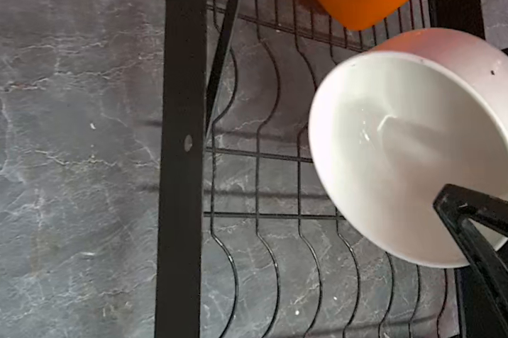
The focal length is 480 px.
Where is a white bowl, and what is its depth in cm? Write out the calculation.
Position in the image: (426, 113)
Edges: (349, 222), (501, 51)
Size in pixels = √((501 - 349)² + (222 - 51)²) = 229 px
True size ≈ 11.8 cm
Distance from the camera = focal length × true size / size in pixels = 480 × 11.8 / 229 = 24.7 cm
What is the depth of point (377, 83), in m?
0.256
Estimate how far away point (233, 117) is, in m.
0.341
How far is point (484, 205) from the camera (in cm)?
19.8
